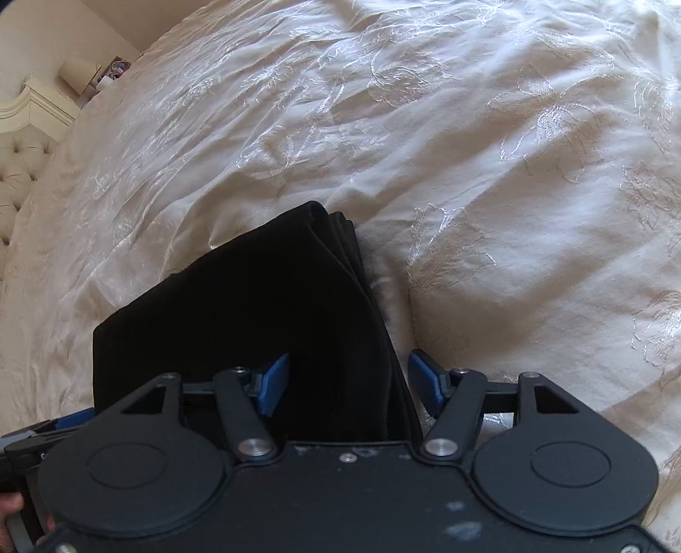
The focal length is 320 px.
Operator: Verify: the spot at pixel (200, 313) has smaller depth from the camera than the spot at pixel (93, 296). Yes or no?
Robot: Yes.
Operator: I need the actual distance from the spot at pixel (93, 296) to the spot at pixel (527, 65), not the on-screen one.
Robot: It comes to 45.7 centimetres.
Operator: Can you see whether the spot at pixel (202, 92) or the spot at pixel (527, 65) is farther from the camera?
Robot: Farther: the spot at pixel (202, 92)
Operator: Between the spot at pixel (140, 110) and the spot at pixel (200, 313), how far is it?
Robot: Looks like 61.5 centimetres.
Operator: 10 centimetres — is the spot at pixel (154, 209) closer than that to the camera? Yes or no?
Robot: No.
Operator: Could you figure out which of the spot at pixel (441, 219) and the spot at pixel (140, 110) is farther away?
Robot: That would be the spot at pixel (140, 110).
